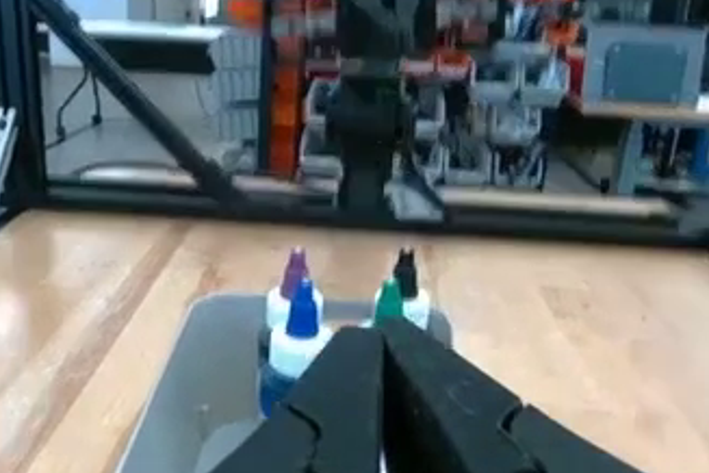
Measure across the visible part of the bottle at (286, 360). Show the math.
True size ~ 5.5 cm
Edge pixels: (260, 407), (317, 307)
Size in pixels = sqrt((317 - 260)**2 + (407 - 307)**2) = 115 px
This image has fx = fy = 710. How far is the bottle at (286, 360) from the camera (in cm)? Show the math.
Depth = focal length * true size / size in pixels = 710 * 5.5 / 115 = 34.0 cm
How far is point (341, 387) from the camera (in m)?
0.08
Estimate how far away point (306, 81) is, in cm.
252.9
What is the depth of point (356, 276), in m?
0.62
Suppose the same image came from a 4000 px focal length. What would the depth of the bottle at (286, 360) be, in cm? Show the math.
Depth = focal length * true size / size in pixels = 4000 * 5.5 / 115 = 191.3 cm
